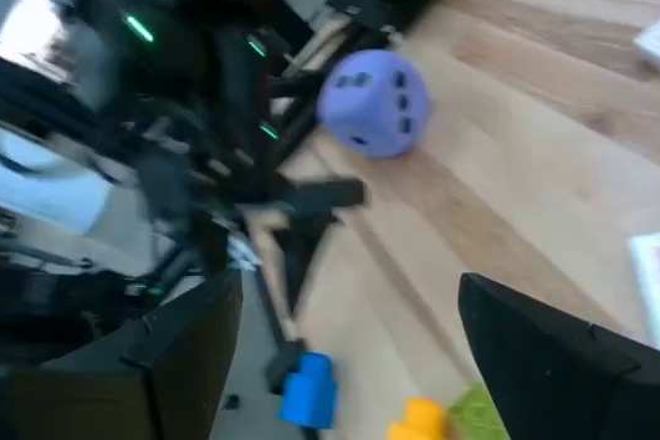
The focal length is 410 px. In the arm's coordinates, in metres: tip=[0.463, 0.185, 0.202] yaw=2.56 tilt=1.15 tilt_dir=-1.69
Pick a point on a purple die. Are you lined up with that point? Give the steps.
Purple die: pixel (375, 105)
Going straight down, the gripper lands at: (586, 397)
Gap right in the picture ≈ -0.071 m
Gap up in the picture ≈ 0.250 m
Picture right, in the arm's axes = (cos(yaw), sin(yaw)) = (cos(2.56), sin(2.56)) = (-0.836, 0.549)
Picture up, in the arm's axes = (-sin(yaw), cos(yaw)) = (-0.549, -0.836)
Move = gap right × picture right + gap up × picture up = -0.071 × (-0.836, 0.549) + 0.250 × (-0.549, -0.836) = (-0.078, -0.248) m
Goal = tip + move = (0.463, 0.185) + (-0.078, -0.248) = (0.385, -0.063) m
Distance to move = √((-0.078)² + (-0.248)²) = 0.260 m
Lined up (within 0.02 m)? 0.260 ≥ 0.02, so no
